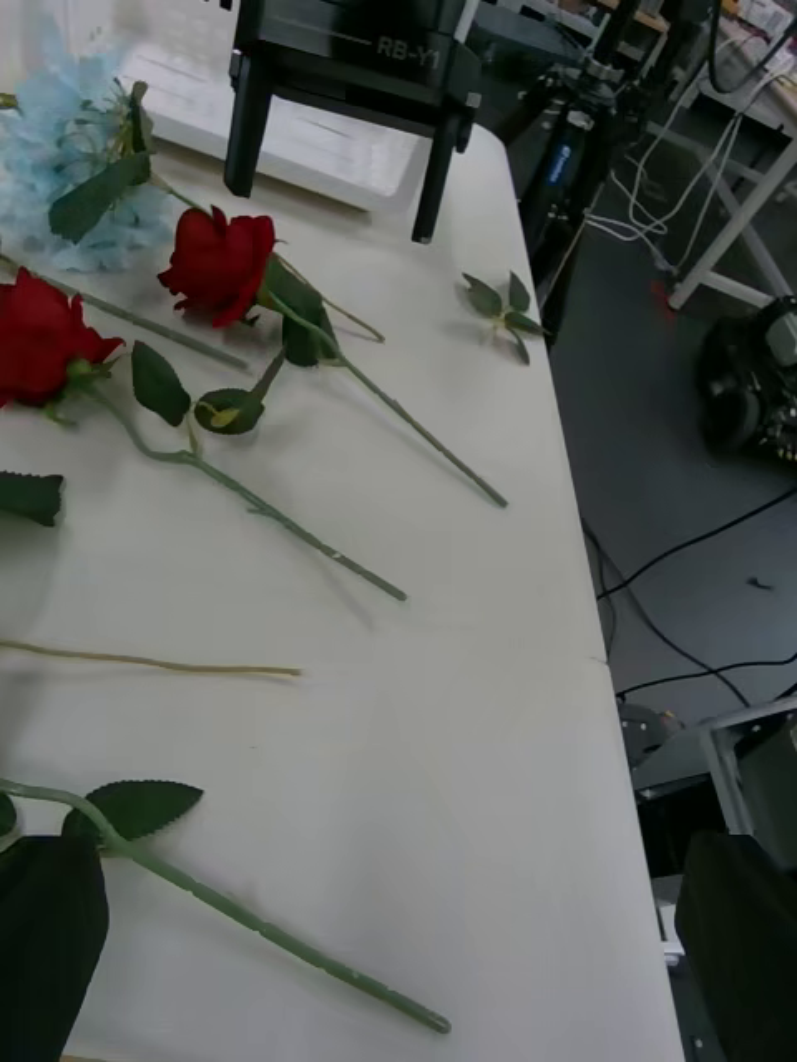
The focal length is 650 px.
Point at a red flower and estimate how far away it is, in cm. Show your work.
Location: (223, 267)
Endpoints: (174, 247), (261, 278)
Apparent size = √((261 - 174)² + (278 - 247)²) = 92 px
Real size ≈ 6.0 cm
Distance from the camera = focal length × real size / apparent size = 650 × 6.0 / 92 = 42.4 cm
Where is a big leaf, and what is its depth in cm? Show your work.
Location: (153, 382)
Endpoints: (131, 360), (185, 414)
Apparent size = √((185 - 131)² + (414 - 360)²) = 76 px
Real size ≈ 4.4 cm
Distance from the camera = focal length × real size / apparent size = 650 × 4.4 / 76 = 37.6 cm
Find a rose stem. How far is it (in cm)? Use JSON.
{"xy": [108, 835], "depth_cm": 26.6}
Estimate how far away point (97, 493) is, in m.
0.380
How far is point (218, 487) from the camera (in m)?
0.414
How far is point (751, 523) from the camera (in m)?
1.929
